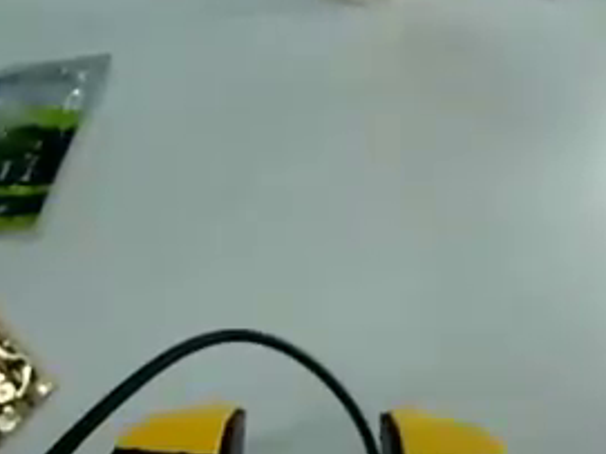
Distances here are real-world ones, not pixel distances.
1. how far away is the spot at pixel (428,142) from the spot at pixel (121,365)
The Euclidean distance from the spot at pixel (121,365) to the spot at pixel (428,142) measures 20.9 cm.
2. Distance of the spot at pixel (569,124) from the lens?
From the viewpoint of this photo, the spot at pixel (569,124) is 31.1 cm away.
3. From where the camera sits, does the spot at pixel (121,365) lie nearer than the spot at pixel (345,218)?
Yes.
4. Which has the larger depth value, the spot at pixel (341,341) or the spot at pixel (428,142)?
As for the spot at pixel (341,341) and the spot at pixel (428,142), the farther away is the spot at pixel (428,142).
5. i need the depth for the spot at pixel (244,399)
Looking through the camera, the spot at pixel (244,399) is about 17.1 cm away.
